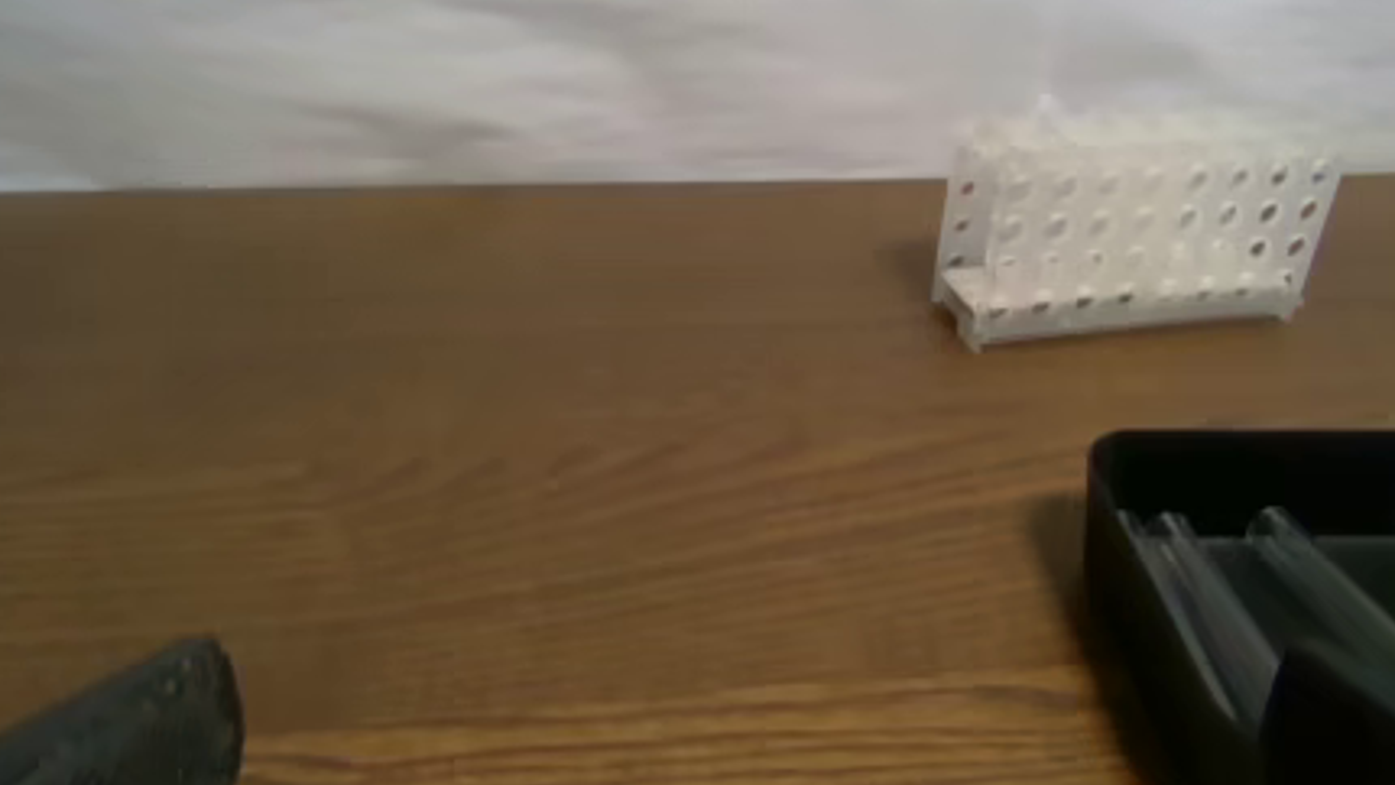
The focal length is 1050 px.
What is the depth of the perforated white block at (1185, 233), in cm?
50.8
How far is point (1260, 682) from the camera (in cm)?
31.3
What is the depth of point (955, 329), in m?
0.50
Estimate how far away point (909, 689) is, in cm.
31.6
